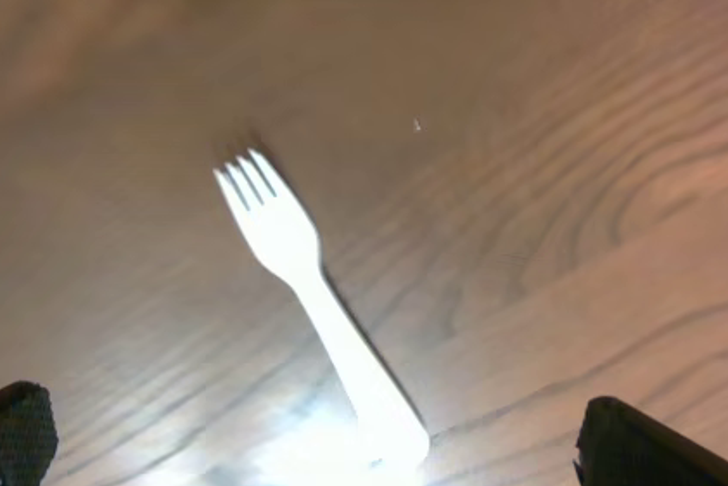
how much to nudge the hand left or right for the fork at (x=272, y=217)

From here, 1.7cm to the left.

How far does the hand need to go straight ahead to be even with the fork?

14.6cm from the fingertips.

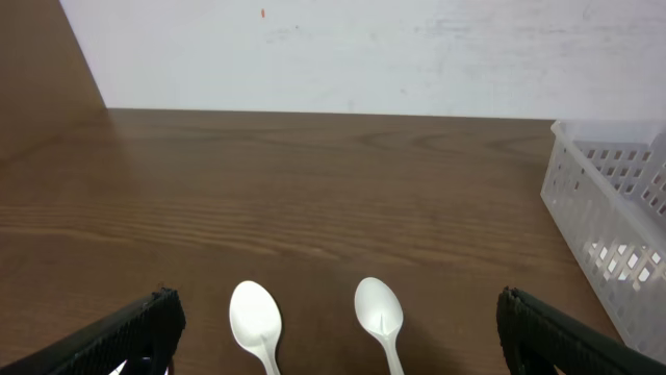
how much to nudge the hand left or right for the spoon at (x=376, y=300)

From here, 3.4cm to the right.

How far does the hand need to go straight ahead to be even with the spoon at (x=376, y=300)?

14.0cm from the fingertips.

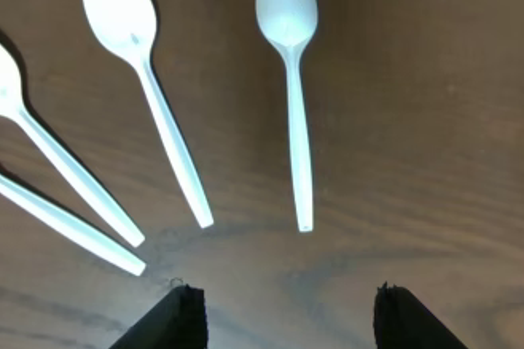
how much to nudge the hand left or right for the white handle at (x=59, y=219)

From here, 12.7cm to the left.

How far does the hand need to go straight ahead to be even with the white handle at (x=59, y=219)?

17.0cm from the fingertips.

